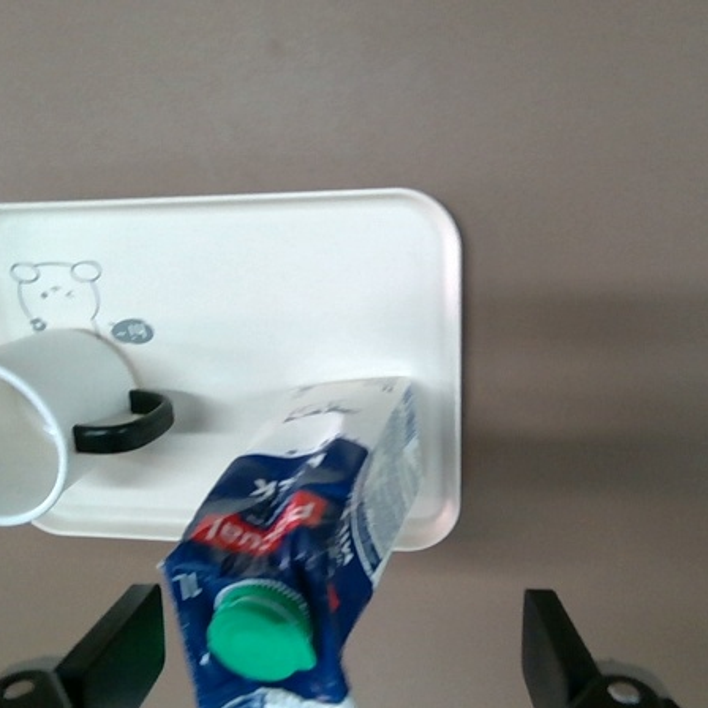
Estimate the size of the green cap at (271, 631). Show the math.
Real size ~ 3.3 cm
Edge pixels: (207, 631), (310, 631)
Size in pixels = 310 - 207 = 103 px
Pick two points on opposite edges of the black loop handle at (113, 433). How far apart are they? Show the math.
Real size ~ 5.5 cm
Edge pixels: (83, 452), (168, 399)
Size in pixels = sqrt((168 - 83)**2 + (452 - 399)**2) = 100 px
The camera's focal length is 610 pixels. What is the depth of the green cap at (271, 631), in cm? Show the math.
Depth = focal length * real size / size in pixels = 610 * 3.3 / 103 = 19.5 cm
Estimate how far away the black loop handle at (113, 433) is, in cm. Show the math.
Depth = focal length * real size / size in pixels = 610 * 5.5 / 100 = 33.5 cm
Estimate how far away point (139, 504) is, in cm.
41.6
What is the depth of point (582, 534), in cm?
38.0
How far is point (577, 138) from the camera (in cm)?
31.2
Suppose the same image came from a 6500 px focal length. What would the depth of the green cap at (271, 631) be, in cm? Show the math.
Depth = focal length * real size / size in pixels = 6500 * 3.3 / 103 = 208.3 cm
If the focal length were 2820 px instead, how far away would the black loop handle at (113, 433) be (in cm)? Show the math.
Depth = focal length * real size / size in pixels = 2820 * 5.5 / 100 = 155.1 cm
